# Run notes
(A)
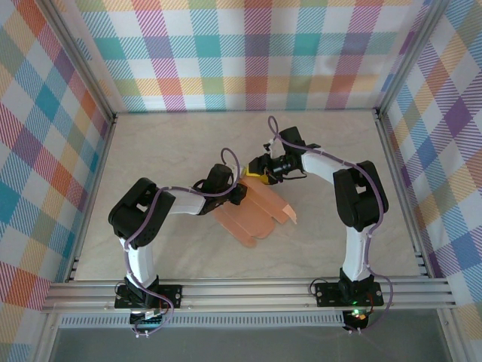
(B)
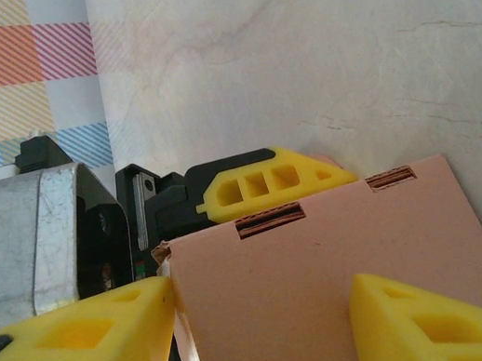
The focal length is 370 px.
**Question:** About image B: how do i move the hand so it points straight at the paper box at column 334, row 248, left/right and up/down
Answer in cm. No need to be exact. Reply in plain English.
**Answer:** Correction is 2 centimetres right and 1 centimetre up.

